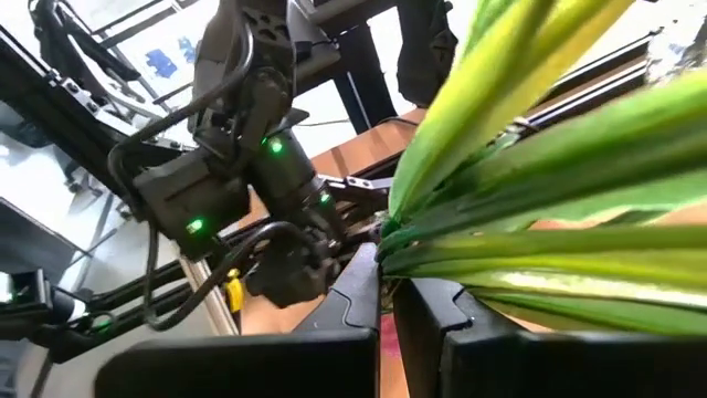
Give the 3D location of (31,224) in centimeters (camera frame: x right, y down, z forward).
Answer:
(-195.0, 15.0, 210.4)

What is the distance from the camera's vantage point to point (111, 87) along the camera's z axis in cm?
192.8

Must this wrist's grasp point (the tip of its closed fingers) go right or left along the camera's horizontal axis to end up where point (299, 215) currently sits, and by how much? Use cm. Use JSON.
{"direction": "left", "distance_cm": 6.2}

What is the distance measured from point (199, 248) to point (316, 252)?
0.092m

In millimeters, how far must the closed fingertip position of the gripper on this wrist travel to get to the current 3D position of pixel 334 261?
210

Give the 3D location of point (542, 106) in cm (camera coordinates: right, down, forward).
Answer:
(25.3, -12.9, 49.8)

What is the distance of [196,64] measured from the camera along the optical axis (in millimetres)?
275

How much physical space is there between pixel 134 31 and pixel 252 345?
3.143 m

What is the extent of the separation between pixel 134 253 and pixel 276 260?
7.425 feet

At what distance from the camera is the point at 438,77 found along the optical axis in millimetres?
386

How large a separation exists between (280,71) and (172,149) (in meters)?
0.163

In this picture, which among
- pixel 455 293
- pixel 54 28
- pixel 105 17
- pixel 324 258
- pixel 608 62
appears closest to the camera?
pixel 455 293

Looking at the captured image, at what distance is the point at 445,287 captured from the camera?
0.076 m

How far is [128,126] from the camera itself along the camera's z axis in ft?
1.130

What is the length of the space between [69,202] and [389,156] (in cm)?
325.6

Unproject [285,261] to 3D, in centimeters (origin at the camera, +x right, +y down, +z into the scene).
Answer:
(-5.8, 4.7, 27.6)

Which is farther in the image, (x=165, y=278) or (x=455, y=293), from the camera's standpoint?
(x=165, y=278)

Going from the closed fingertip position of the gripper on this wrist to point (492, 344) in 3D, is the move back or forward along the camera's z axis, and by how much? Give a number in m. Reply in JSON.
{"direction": "back", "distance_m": 0.064}

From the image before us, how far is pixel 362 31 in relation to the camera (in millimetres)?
746

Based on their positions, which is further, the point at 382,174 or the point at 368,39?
the point at 368,39

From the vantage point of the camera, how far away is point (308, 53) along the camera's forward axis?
756 mm

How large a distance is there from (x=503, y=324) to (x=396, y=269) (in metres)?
0.031

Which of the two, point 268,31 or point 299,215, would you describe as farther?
point 299,215

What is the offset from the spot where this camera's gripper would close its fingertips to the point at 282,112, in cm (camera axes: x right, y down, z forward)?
(-7.1, -8.5, 16.5)

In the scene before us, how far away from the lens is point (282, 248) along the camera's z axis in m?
0.283

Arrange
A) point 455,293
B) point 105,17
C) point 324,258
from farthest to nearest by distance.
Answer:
point 105,17
point 324,258
point 455,293

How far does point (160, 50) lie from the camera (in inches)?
102.36
